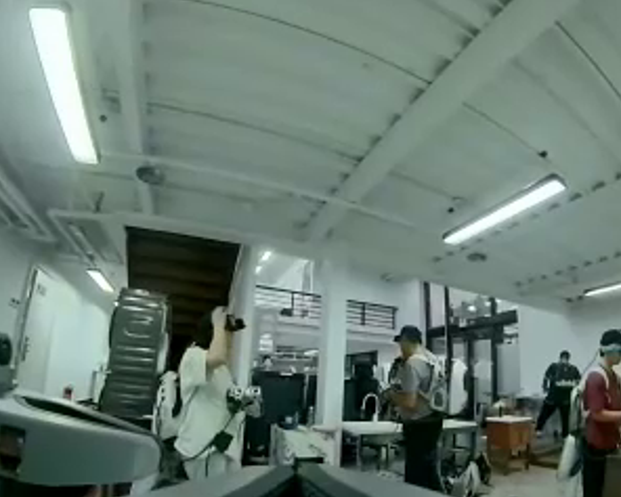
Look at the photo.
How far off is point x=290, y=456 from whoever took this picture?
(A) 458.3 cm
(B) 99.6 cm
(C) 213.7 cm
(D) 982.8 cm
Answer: C
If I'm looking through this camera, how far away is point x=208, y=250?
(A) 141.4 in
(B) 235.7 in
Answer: A
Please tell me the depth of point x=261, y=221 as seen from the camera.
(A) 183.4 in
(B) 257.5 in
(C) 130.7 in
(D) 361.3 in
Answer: C
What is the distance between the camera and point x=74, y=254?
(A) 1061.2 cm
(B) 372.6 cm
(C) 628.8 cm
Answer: B
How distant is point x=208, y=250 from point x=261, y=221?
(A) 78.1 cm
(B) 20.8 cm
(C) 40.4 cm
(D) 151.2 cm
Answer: A
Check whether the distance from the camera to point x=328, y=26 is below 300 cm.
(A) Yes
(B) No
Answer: A
